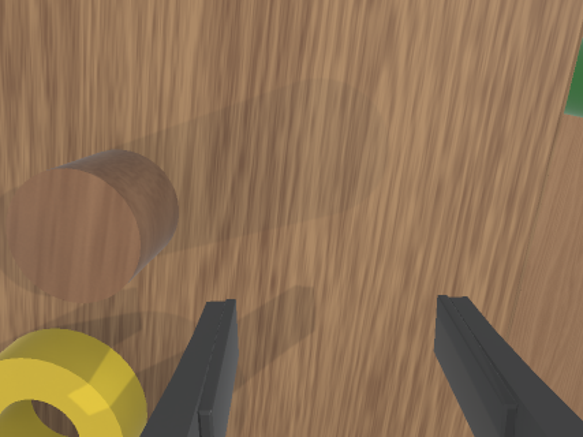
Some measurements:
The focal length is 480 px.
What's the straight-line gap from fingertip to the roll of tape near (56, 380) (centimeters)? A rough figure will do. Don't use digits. eleven centimetres
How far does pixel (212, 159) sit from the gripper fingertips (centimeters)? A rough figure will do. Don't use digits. seven centimetres
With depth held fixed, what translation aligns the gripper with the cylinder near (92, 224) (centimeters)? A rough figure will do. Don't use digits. left seven centimetres and up two centimetres
